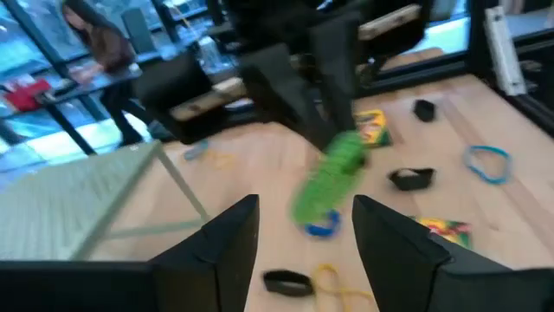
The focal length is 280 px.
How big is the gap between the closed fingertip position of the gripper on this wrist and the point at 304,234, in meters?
0.26

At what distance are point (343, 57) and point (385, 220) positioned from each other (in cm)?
10.2

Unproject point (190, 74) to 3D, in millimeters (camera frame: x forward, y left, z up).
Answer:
(157, 50, 47)

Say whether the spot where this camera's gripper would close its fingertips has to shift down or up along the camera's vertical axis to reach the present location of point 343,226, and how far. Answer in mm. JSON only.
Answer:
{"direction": "down", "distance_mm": 66}

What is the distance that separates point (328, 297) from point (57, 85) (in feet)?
8.90

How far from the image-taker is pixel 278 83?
0.15m

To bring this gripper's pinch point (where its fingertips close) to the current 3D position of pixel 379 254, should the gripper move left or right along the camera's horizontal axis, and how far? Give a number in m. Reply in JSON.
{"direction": "right", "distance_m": 0.020}

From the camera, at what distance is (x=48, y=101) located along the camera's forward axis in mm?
2013

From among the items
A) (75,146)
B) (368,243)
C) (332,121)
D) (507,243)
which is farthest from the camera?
(75,146)

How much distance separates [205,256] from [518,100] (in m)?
0.55

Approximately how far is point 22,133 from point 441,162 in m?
4.64

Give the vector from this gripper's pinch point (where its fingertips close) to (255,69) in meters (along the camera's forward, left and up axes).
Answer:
(0.044, 0.023, 0.068)

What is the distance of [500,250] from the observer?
0.27m

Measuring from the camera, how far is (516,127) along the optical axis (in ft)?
1.30

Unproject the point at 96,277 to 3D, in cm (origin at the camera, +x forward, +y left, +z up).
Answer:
(3.5, 2.3, -1.5)

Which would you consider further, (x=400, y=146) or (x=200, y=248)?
(x=400, y=146)

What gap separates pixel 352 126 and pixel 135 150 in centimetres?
29.5

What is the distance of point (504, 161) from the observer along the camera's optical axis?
355mm

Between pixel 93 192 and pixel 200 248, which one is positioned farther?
pixel 93 192

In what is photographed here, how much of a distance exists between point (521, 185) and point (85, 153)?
10.920ft

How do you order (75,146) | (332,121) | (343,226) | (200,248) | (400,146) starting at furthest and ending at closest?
(75,146) > (400,146) > (343,226) > (332,121) > (200,248)

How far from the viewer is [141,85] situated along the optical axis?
0.516ft

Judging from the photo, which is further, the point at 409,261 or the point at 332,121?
the point at 332,121

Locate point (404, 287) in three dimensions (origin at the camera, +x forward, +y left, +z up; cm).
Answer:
(7.0, -3.2, -3.2)

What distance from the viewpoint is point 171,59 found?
0.524 feet

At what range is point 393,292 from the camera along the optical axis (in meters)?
0.08

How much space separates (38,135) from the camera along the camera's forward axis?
350.6 centimetres
